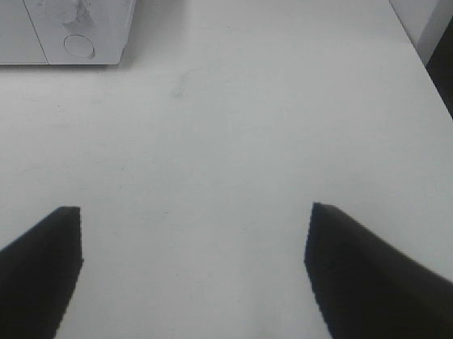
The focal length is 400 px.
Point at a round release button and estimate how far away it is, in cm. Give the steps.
Location: (78, 46)
Edges: (63, 44), (93, 47)
Size in the image = sqrt((93 - 63)^2 + (47 - 44)^2) = 30 px
True size ≈ 3.6 cm
Depth = focal length * true size / size in the image = 400 * 3.6 / 30 = 48.0 cm
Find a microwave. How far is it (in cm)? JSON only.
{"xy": [11, 7], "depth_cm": 46.4}
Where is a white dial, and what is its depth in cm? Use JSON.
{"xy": [61, 3], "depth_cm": 43.7}
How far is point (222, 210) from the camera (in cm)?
40.2
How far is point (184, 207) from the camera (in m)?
0.404
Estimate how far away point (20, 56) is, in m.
0.518
